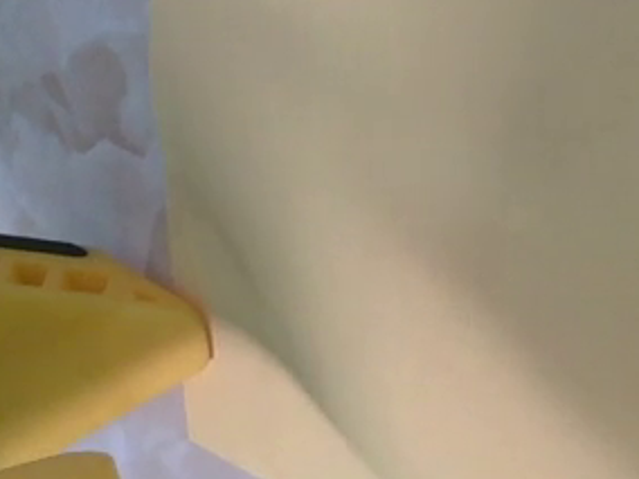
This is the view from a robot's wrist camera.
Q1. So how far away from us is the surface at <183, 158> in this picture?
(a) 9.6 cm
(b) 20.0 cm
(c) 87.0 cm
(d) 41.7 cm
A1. (b) 20.0 cm

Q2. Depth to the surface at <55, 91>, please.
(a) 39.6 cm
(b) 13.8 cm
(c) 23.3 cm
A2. (c) 23.3 cm

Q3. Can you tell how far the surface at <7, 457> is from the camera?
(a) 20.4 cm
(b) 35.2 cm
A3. (a) 20.4 cm

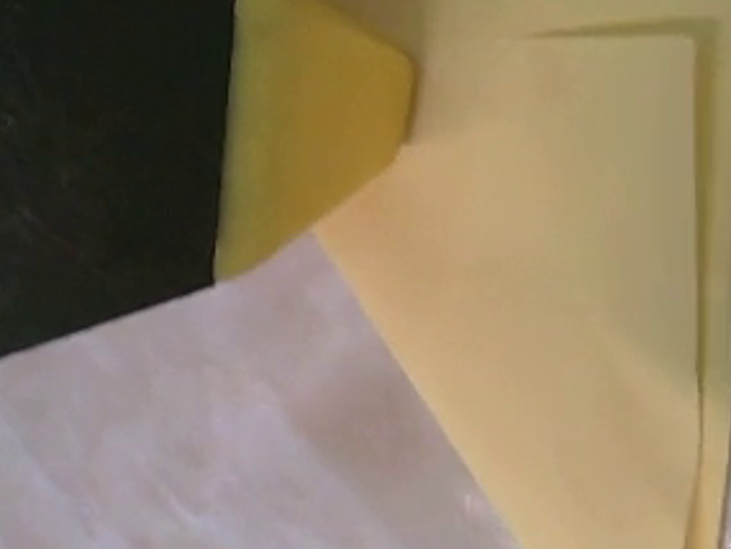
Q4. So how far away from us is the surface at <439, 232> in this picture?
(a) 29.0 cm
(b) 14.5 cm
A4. (b) 14.5 cm

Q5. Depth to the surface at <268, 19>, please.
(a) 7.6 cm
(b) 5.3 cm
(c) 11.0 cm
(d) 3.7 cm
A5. (c) 11.0 cm

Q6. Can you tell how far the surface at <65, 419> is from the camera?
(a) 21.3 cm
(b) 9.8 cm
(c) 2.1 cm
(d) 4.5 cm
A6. (a) 21.3 cm

